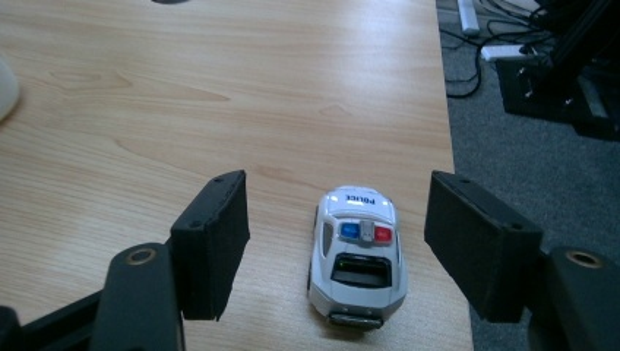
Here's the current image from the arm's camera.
the small white police car at (x=358, y=275) measured width (cm): 3.8
the small white police car at (x=358, y=275) long side (cm): 6.4
